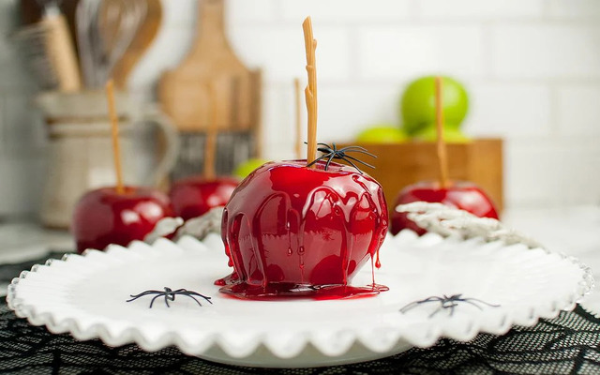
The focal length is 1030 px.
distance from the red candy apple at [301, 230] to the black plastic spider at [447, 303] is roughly 3.6 in
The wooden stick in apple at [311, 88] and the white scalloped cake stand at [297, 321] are 6.0 in apart.
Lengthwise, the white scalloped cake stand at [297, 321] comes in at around 11.3 in.
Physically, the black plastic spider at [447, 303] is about 1.9 in in length.
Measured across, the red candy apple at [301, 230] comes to 3.0 in.
